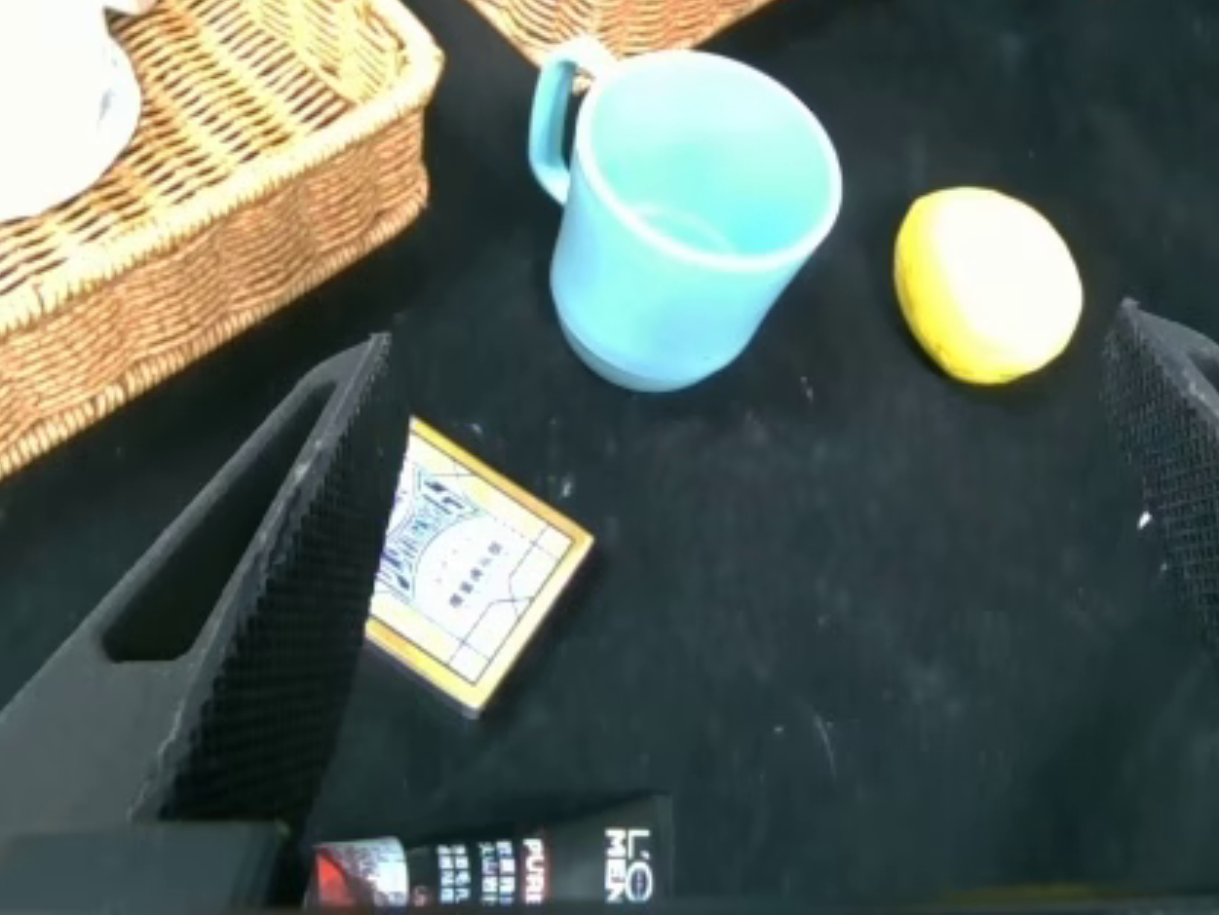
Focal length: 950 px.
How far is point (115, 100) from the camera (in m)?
0.313
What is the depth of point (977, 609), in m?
0.329
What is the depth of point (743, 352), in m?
0.358
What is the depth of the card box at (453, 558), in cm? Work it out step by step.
Real span ≈ 6.0 cm
Opposite edges: (389, 654), (505, 481)
Apparent span = √((505 − 389)² + (654 − 481)²) = 208 px
Depth = focal length × real span / apparent span = 950 × 6.0 / 208 = 27.4 cm
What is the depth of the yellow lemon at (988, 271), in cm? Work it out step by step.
Real span ≈ 7.3 cm
Opposite edges: (988, 191), (988, 384)
Apparent span = 384 − 191 = 193 px
Depth = focal length × real span / apparent span = 950 × 7.3 / 193 = 35.9 cm
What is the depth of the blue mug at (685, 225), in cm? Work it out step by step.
Real span ≈ 11.0 cm
Opposite edges: (685, 51), (685, 387)
Apparent span = 387 − 51 = 336 px
Depth = focal length × real span / apparent span = 950 × 11.0 / 336 = 31.1 cm
